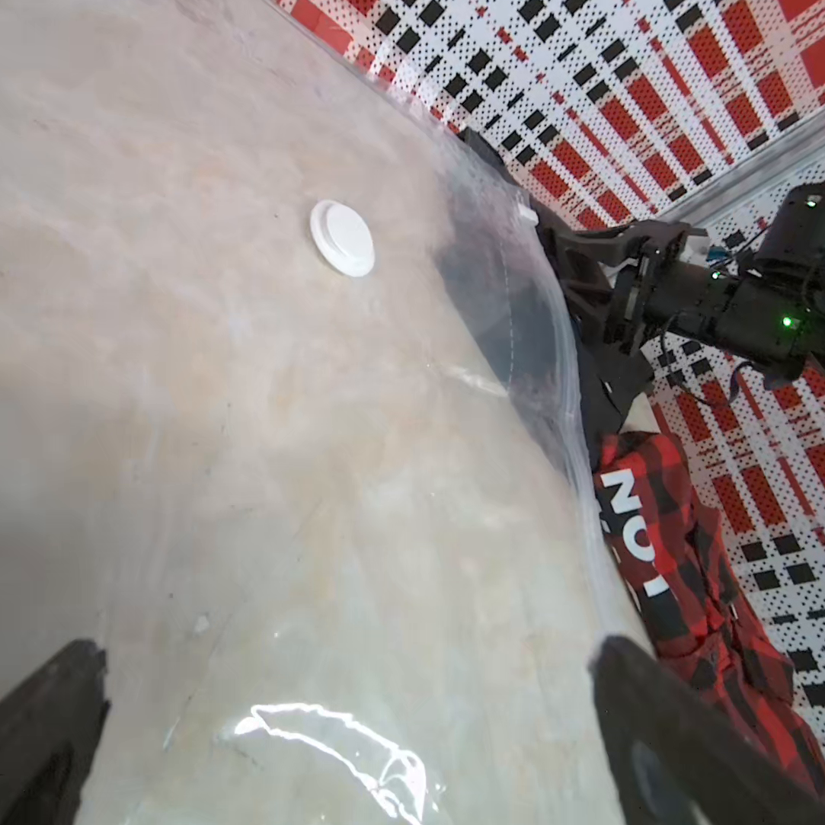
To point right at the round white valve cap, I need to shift 0.1in to the left and 0.4in up.
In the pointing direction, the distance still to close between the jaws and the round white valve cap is 11.7in.
